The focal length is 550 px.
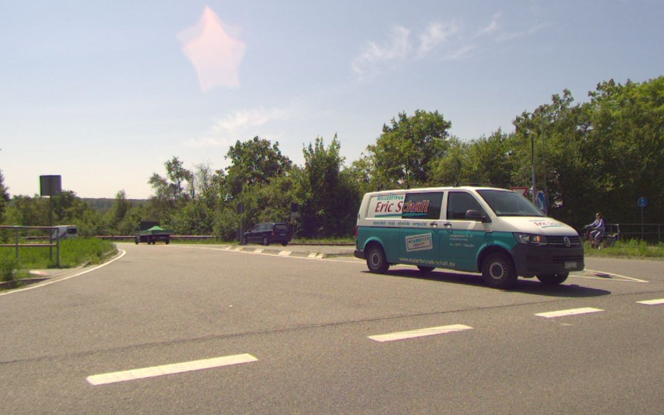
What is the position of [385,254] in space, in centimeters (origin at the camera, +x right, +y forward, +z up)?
(121, 1282, -104)

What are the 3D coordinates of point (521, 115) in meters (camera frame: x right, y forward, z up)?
(14.79, 44.63, 6.96)

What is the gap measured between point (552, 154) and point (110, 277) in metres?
33.4

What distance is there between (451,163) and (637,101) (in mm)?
12827

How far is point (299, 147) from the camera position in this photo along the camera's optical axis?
40.7 meters

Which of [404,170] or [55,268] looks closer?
[55,268]

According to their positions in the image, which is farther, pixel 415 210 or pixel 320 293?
pixel 415 210

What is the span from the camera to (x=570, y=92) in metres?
42.7

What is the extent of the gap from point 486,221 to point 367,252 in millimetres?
3515

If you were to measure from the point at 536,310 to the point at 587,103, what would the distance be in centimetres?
4212

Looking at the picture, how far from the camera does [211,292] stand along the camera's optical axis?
28.9 ft

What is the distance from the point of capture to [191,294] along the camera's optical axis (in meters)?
8.71

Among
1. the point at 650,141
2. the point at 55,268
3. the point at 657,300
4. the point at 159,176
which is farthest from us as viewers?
the point at 159,176

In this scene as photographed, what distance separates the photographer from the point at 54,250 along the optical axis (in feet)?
49.1

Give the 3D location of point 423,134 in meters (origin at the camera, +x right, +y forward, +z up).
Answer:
(7.38, 46.03, 5.78)

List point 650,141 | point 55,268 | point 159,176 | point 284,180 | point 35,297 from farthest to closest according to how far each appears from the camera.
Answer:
point 159,176 → point 284,180 → point 650,141 → point 55,268 → point 35,297

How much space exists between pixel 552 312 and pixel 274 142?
49586 millimetres

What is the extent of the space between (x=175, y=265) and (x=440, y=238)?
6.81 m

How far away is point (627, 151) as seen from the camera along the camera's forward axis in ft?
116

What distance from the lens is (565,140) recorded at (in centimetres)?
3596

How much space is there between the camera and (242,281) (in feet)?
34.2

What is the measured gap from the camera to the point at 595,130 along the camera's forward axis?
123ft

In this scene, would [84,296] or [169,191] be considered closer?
[84,296]
